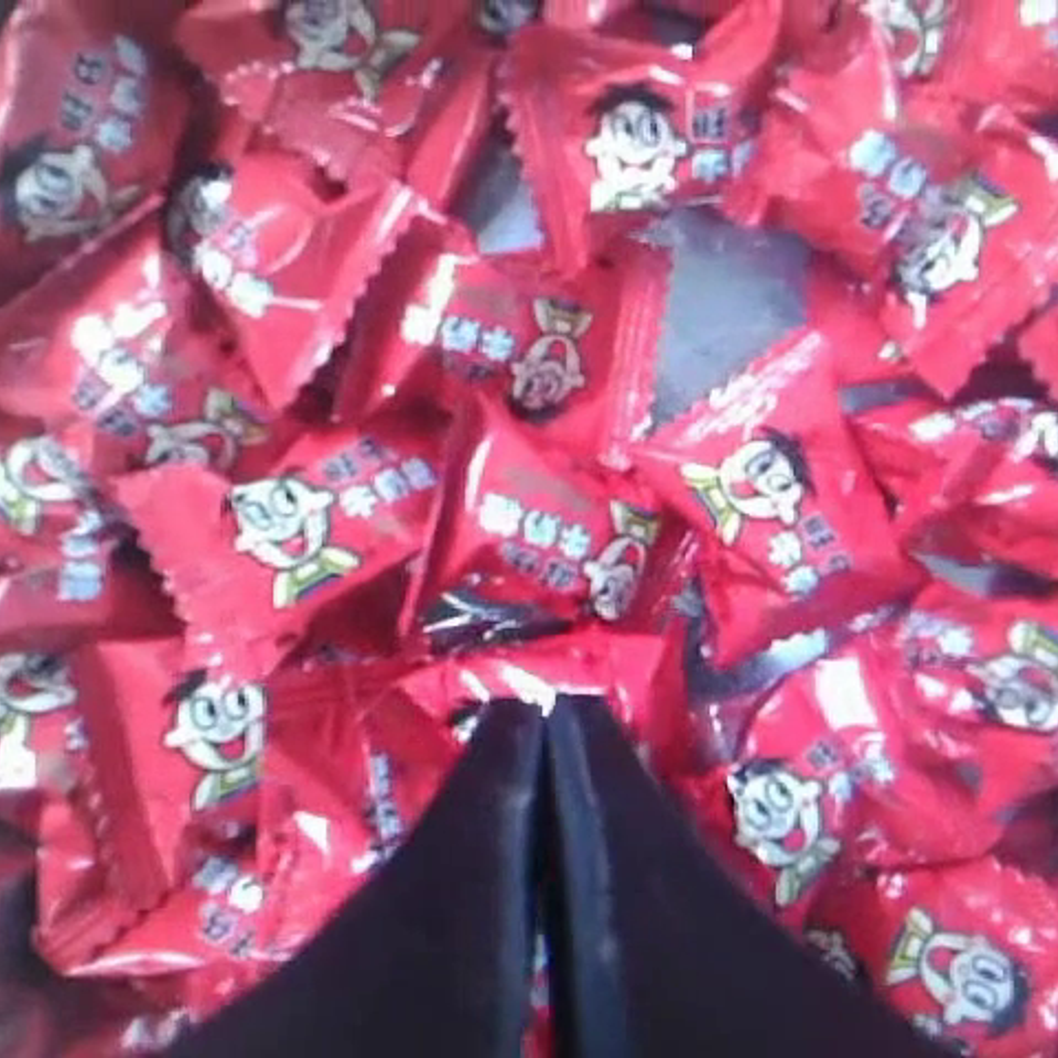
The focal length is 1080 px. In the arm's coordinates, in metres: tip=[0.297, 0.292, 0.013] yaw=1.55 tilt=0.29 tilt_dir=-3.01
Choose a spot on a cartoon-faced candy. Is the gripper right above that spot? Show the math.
Cartoon-faced candy: at (635, 148)
Spot straight below the gripper: (548, 753)
Error right in the image ~ 0.009 m
Error up in the image ~ 0.071 m
Image right, in the arm's axes = (cos(yaw), sin(yaw)) = (cos(1.55), sin(1.55)) = (0.021, 1.000)
Image up, in the arm's axes = (-sin(yaw), cos(yaw)) = (-1.000, 0.021)
Move = error right * image right + error up * image up = 0.009 * (0.021, 1.000) + 0.071 * (-1.000, 0.021) = (-0.071, 0.010) m
New position = tip + move = (0.297, 0.292) + (-0.071, 0.010) = (0.226, 0.302) m
Distance to move = sqrt((-0.071)**2 + 0.010**2) = 0.072 m
Lined up (within 0.02 m)? 0.072 >= 0.02, so no
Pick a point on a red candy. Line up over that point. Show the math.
Red candy: at (67, 144)
Spot straight below the gripper: (548, 753)
Error right in the image ~ -0.053 m
Error up in the image ~ 0.068 m
Image right, in the arm's axes = (cos(yaw), sin(yaw)) = (cos(1.55), sin(1.55)) = (0.021, 1.000)
Image up, in the arm's axes = (-sin(yaw), cos(yaw)) = (-1.000, 0.021)
Move = error right * image right + error up * image up = -0.053 * (0.021, 1.000) + 0.068 * (-1.000, 0.021) = (-0.069, -0.052) m
New position = tip + move = (0.297, 0.292) + (-0.069, -0.052) = (0.228, 0.240) m
Distance to move = sqrt((-0.069)**2 + (-0.052)**2) = 0.086 m
Lined up before moving (within 0.02 m)? 0.086 >= 0.02, so no
